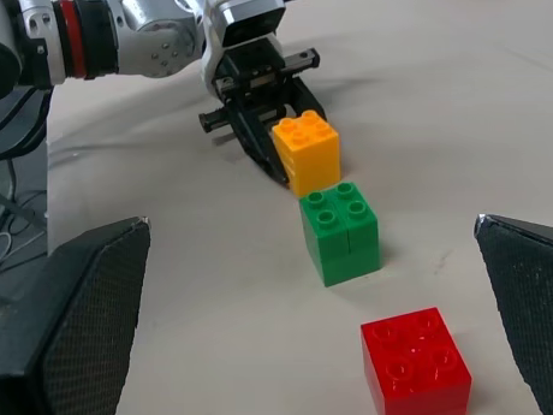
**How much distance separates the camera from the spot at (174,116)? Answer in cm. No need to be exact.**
Roughly 40 centimeters.

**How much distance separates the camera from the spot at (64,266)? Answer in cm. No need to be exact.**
Roughly 7 centimeters.

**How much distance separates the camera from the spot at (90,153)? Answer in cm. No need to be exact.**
Roughly 38 centimeters.

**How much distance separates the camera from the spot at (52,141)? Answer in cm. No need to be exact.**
Roughly 41 centimeters.

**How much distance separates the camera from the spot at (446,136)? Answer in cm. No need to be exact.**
Roughly 32 centimeters.

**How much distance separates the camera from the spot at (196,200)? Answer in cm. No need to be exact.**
Roughly 31 centimeters.

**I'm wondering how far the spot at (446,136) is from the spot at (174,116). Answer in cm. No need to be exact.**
Around 22 centimeters.

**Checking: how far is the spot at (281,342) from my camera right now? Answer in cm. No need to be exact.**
22 centimeters from the camera.

